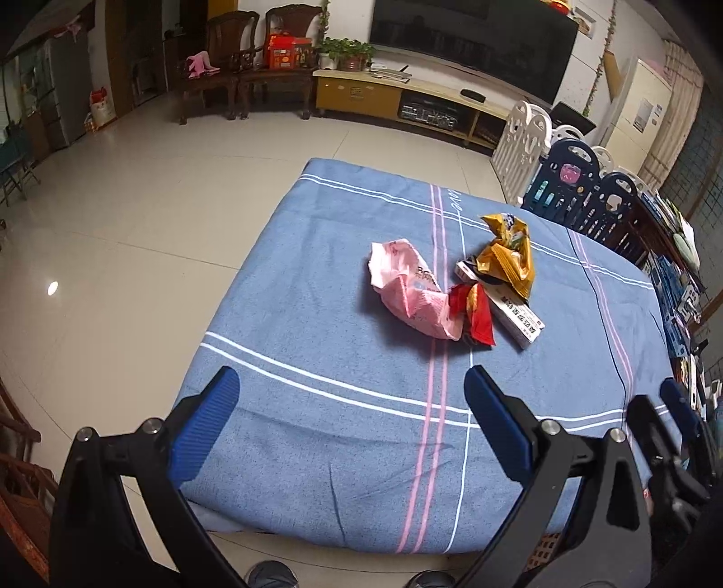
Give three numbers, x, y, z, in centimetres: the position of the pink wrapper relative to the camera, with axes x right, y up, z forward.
(5.2, 0.2, 25.1)

